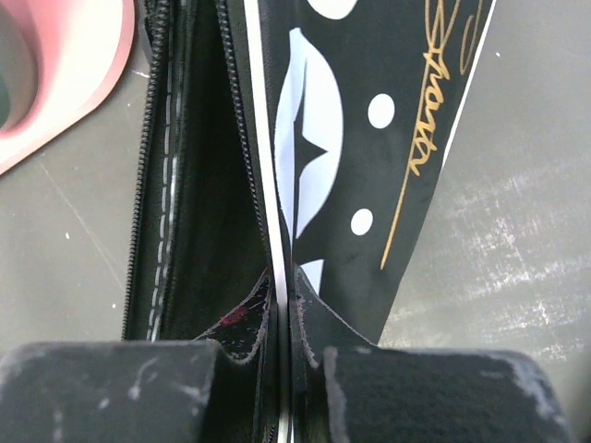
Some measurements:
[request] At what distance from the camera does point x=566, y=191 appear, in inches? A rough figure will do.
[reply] Estimated at 9 inches.
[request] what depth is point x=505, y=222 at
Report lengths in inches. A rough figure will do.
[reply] Its depth is about 10 inches.
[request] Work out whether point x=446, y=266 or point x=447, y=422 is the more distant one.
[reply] Point x=446, y=266, by depth.
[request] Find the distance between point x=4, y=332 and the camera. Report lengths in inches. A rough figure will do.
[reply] 16 inches or so.
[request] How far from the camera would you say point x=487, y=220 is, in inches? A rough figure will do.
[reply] 10 inches.
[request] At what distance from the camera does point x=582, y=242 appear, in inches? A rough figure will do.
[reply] Around 9 inches.
